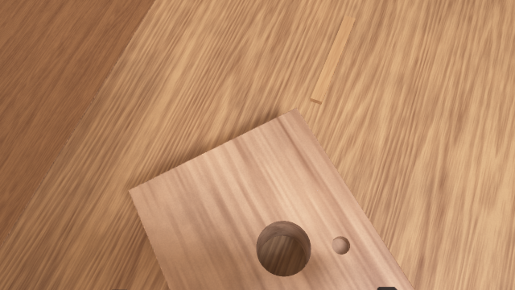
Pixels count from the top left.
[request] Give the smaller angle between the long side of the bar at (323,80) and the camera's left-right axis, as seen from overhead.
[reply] 67 degrees
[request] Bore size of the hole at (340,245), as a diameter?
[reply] 1.0 centimetres
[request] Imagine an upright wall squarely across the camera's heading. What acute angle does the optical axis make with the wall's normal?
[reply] 66 degrees
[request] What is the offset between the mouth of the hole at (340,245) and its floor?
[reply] 0.7 centimetres
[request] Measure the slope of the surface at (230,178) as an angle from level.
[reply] 0 degrees
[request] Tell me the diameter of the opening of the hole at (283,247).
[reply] 3.1 centimetres
